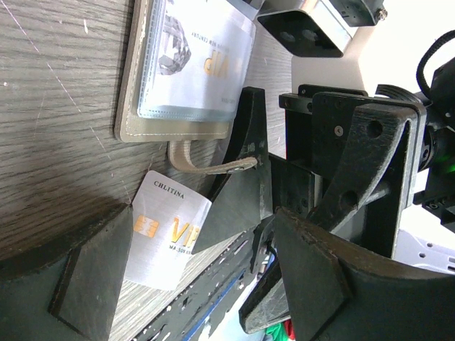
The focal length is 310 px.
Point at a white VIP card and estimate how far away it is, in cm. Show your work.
Location: (171, 207)
Edge pixels: (139, 283), (179, 184)
Size in the image = √((179 − 139)² + (283 − 184)²) = 107 px
Real size ≈ 5.7 cm
Distance from the camera = focal length × real size / size in the image = 310 × 5.7 / 107 = 16.5 cm
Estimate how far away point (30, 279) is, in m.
0.07
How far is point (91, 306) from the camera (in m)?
0.10
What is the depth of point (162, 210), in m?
0.16
